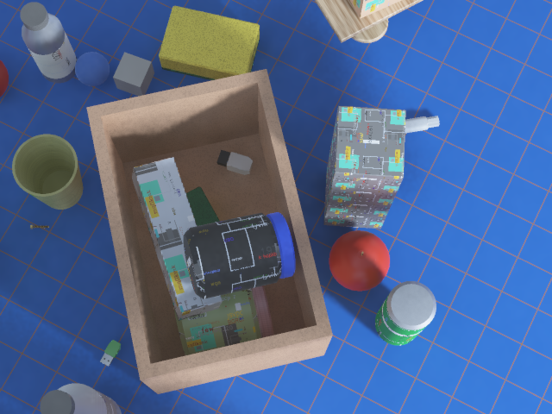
(1) How wide should I open the fingers to get around the jar at (x=239, y=254) (meters)?
Solution: 0.07 metres
(2) camera to the jar at (x=239, y=254) distance pls
Give it in meters.
Solution: 1.03 metres
(3) Do you know how wide the cube at (x=134, y=74) is (meters)?
Solution: 0.04 metres
